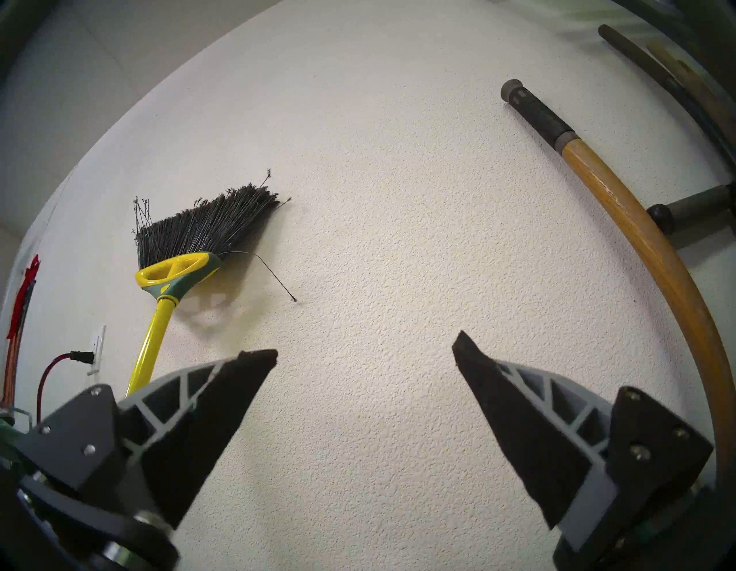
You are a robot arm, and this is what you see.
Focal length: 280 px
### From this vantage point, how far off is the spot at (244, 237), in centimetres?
51.5 cm

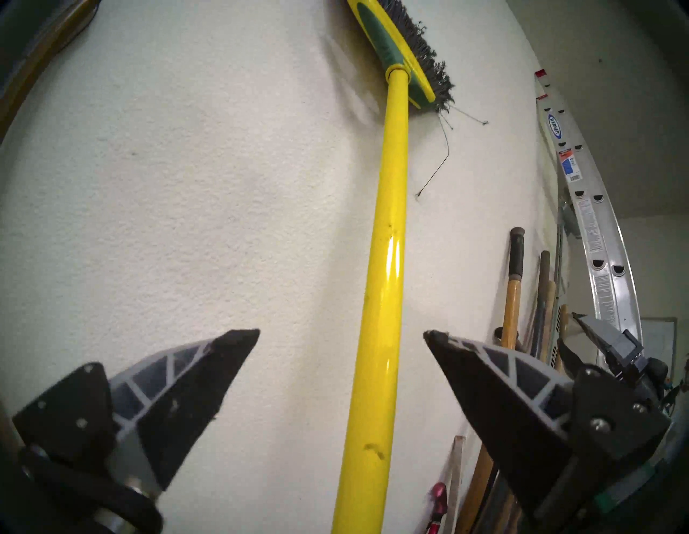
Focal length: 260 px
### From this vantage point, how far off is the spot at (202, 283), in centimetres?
24.3 cm

